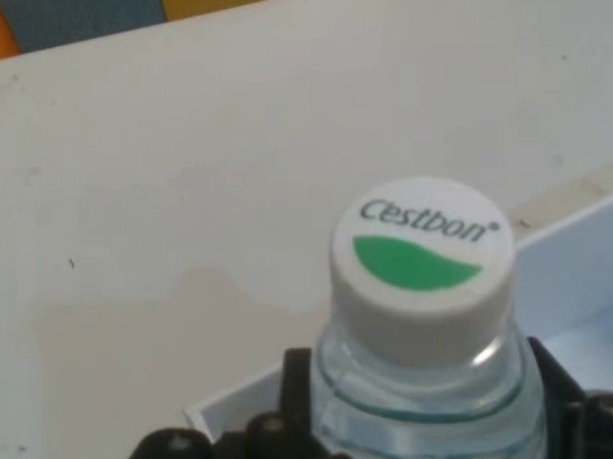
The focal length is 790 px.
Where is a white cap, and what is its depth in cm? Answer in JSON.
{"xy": [419, 266], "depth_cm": 13.9}
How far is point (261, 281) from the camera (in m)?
0.372
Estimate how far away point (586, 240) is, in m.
0.287
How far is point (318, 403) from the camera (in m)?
0.162
